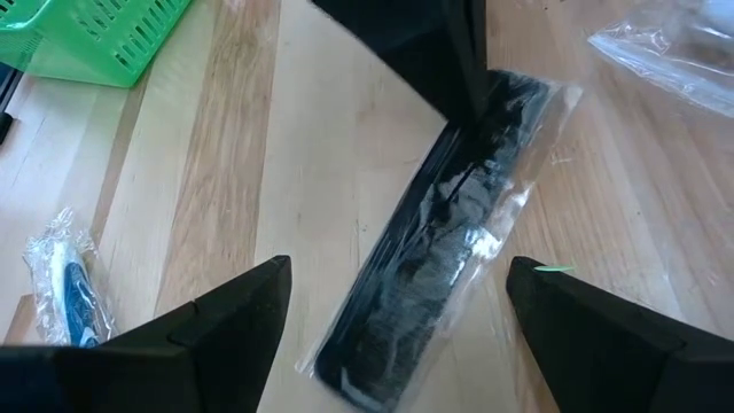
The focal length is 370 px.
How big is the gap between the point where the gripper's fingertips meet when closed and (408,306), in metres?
0.01

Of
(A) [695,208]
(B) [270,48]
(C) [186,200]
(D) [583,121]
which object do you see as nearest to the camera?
(A) [695,208]

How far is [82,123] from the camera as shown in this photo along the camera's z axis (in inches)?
9.11

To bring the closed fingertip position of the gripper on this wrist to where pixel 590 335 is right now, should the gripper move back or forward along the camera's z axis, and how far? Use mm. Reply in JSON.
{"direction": "back", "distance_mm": 35}

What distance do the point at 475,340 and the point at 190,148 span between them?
15.8cm

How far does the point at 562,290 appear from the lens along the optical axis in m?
0.08

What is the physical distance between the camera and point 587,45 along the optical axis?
0.443 ft

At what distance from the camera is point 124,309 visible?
0.16 meters

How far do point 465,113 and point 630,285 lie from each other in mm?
71

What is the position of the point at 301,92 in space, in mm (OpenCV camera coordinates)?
(-31, -55, 176)

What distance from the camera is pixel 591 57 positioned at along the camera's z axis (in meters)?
0.13

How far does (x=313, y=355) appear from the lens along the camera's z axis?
0.12 metres

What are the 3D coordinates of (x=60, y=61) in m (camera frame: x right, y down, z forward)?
(-0.178, -0.086, 0.214)

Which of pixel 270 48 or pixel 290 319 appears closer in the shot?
pixel 290 319

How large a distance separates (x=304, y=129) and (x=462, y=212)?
8.1 centimetres

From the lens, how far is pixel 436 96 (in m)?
0.13

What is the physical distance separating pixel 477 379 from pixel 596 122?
90 millimetres

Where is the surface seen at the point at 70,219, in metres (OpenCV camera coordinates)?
(-0.156, 0.006, 0.194)

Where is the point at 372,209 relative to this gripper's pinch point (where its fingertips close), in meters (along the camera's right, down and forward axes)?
(-0.009, -0.018, 0.028)

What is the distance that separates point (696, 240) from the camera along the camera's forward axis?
0.10m

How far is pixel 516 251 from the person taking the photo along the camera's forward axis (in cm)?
11.4

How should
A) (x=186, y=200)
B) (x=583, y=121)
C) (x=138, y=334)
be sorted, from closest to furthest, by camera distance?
(x=138, y=334), (x=583, y=121), (x=186, y=200)

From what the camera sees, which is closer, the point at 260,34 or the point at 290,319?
the point at 290,319

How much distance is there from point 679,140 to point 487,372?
9.0 centimetres

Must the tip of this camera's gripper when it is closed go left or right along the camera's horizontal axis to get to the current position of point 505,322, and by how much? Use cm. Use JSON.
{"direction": "right", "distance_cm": 2.9}

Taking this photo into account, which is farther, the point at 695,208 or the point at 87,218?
the point at 87,218

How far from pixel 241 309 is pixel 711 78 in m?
0.15
